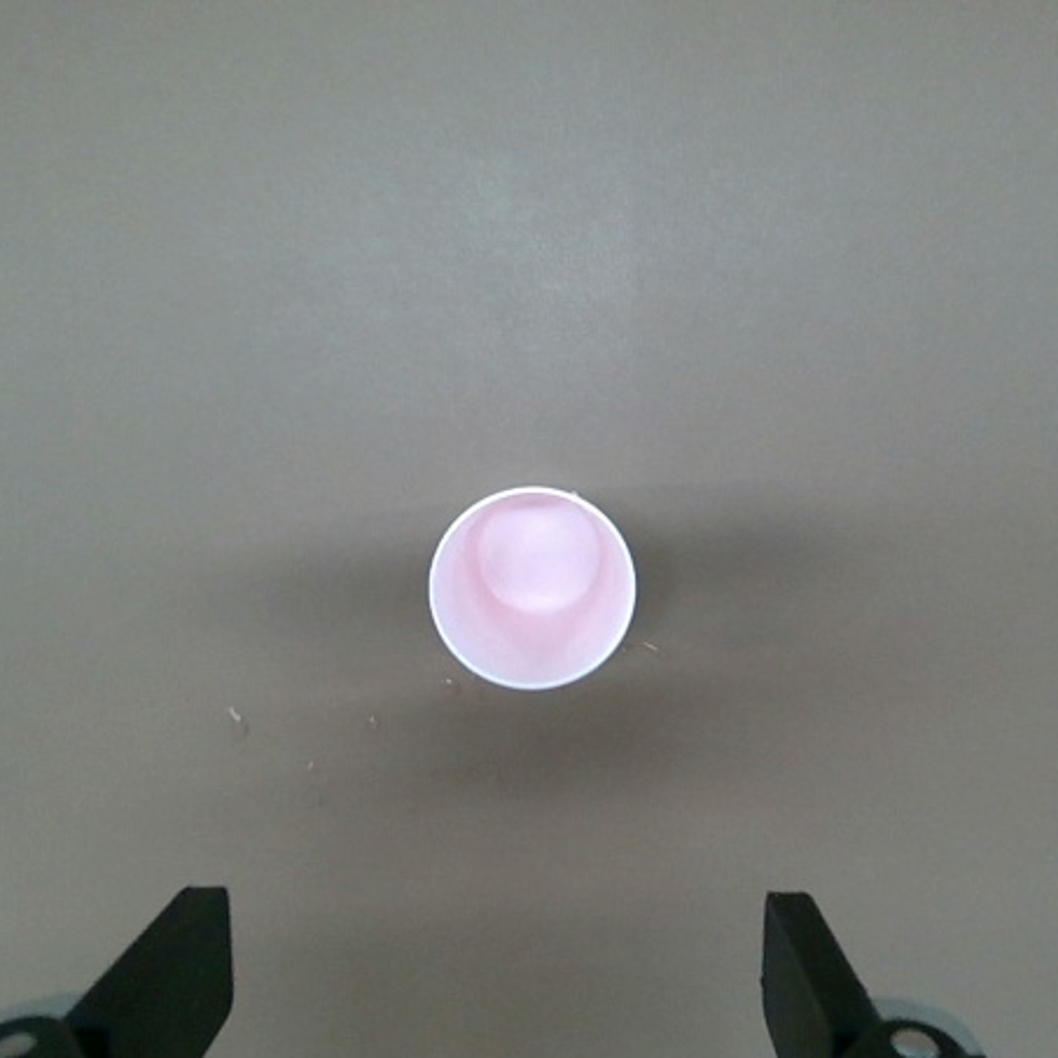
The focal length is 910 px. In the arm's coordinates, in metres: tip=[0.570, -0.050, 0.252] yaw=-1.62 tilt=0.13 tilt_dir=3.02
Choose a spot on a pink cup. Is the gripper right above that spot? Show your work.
Pink cup: at (533, 566)
Spot straight below the gripper: (540, 588)
Offset right in the image ≈ -0.003 m
Offset up in the image ≈ 0.011 m
Image right, in the arm's axes = (cos(yaw), sin(yaw)) = (cos(-1.62), sin(-1.62)) = (-0.049, -0.999)
Image up, in the arm's axes = (-sin(yaw), cos(yaw)) = (0.999, -0.049)
Move = offset right × image right + offset up × image up = -0.003 × (-0.049, -0.999) + 0.011 × (0.999, -0.049) = (0.011, 0.002) m
Goal = tip + move = (0.570, -0.050) + (0.011, 0.002) = (0.581, -0.048) m
Distance to move = √(0.011² + 0.002²) = 0.011 m
Lined up (within 0.02 m)? 0.011 < 0.02, so yes
